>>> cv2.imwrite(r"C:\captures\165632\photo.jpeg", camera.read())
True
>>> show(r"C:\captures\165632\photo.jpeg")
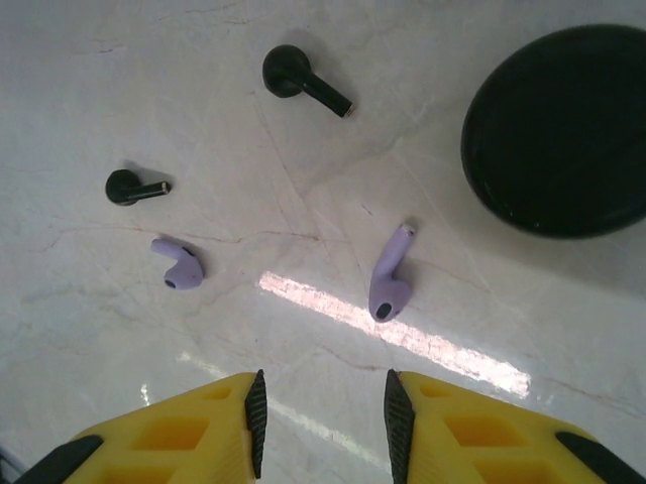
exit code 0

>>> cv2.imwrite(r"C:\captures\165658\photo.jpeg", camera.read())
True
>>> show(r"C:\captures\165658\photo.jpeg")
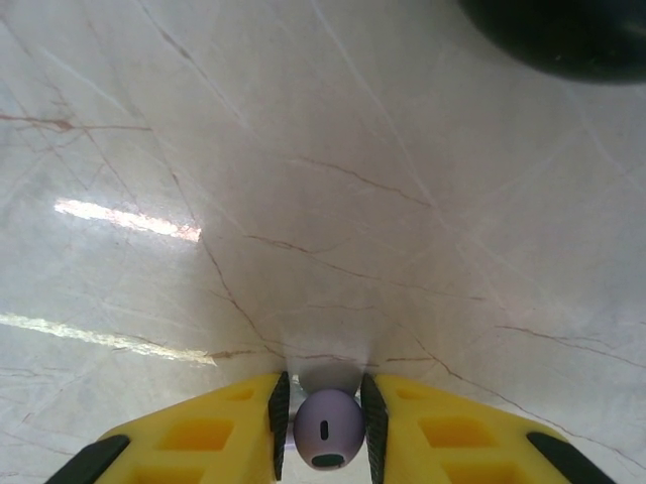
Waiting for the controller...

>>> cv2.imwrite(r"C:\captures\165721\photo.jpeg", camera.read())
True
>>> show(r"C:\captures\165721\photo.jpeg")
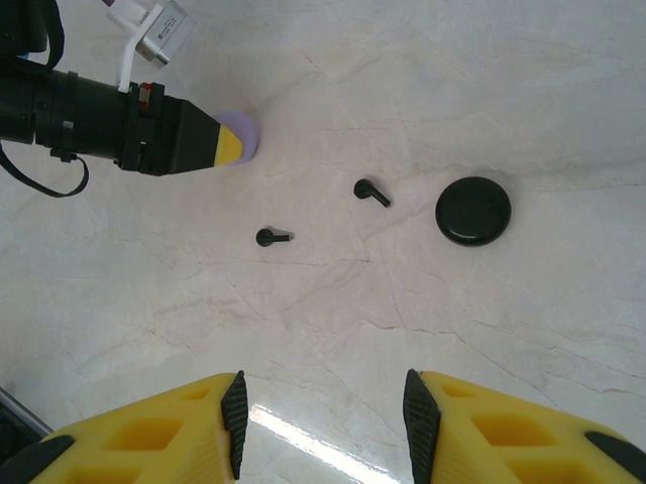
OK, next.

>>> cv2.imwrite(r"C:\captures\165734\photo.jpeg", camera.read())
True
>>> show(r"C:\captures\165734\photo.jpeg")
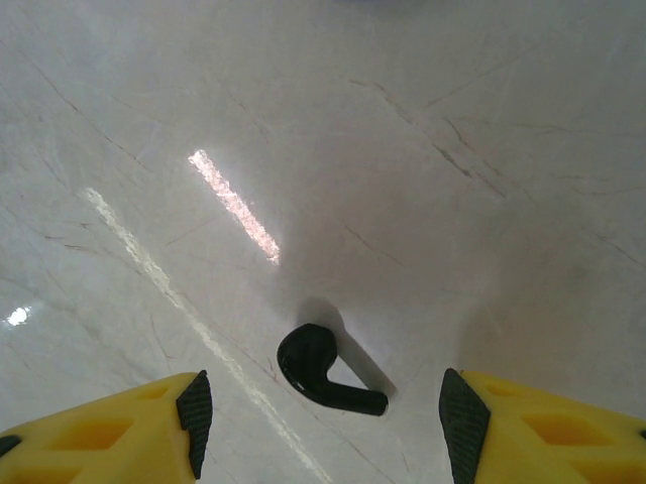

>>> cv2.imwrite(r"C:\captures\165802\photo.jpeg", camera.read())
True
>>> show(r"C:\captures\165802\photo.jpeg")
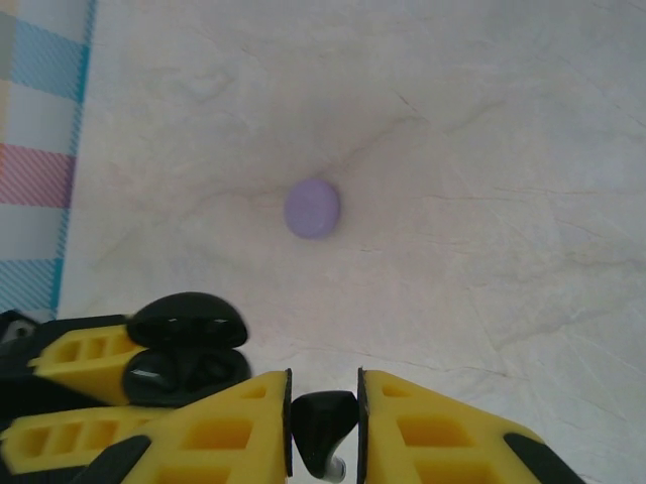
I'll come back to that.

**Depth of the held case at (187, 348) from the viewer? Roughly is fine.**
Around 16 cm

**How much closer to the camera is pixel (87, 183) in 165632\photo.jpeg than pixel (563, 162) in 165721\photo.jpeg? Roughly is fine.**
6 cm

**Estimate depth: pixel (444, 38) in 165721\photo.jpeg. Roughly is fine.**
Around 32 cm

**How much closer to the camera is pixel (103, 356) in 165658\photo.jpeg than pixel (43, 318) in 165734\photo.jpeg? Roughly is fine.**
6 cm

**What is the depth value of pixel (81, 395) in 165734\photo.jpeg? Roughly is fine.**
Around 16 cm

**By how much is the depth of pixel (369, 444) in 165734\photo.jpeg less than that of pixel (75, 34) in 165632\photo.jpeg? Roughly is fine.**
6 cm

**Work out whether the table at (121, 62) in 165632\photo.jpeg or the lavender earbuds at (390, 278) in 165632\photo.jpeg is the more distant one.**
The table

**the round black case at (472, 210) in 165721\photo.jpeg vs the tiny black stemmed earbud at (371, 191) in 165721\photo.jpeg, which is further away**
The tiny black stemmed earbud

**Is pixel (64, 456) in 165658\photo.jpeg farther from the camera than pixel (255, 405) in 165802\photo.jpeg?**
Yes

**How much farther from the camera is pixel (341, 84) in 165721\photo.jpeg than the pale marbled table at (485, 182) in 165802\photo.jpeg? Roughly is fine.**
9 cm

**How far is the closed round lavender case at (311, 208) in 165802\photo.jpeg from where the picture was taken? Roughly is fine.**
Around 32 cm

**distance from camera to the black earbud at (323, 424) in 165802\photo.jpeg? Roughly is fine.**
Around 9 cm

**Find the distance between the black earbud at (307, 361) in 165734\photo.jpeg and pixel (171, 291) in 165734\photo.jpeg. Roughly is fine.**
Around 5 cm

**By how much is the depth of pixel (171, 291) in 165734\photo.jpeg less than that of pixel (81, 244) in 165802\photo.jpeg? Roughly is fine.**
46 cm

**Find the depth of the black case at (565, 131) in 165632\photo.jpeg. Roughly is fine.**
Around 9 cm

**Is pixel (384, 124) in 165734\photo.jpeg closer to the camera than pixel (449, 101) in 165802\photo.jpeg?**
Yes

